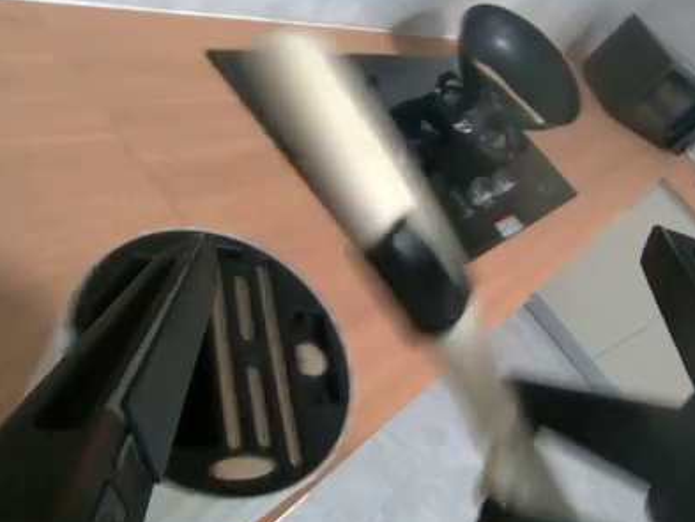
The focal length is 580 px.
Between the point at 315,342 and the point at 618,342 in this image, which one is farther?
the point at 618,342

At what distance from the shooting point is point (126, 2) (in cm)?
72.4

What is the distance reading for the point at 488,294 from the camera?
781 millimetres

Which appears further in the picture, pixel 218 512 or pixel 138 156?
pixel 138 156

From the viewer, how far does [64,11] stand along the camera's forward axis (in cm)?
66.5

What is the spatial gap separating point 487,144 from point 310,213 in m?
0.338

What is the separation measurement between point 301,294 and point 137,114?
408mm

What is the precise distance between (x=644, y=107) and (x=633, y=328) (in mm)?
746

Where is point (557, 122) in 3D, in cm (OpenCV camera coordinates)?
(37.2, -24.5, 100.5)

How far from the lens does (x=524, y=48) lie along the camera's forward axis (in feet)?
3.545

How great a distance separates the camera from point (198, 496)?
229 mm

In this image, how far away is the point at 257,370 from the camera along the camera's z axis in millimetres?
277

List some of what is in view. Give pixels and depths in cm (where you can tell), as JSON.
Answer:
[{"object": "holder", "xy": [209, 376], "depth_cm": 26.1}, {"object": "knife", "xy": [393, 253]}]

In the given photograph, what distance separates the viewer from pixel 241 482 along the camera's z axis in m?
0.240

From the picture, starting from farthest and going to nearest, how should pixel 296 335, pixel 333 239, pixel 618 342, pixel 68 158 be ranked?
pixel 618 342
pixel 333 239
pixel 68 158
pixel 296 335

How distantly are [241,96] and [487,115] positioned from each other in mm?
366

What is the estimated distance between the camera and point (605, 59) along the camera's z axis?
5.382 feet

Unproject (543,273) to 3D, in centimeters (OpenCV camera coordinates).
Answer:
(31.2, 1.9, 90.1)
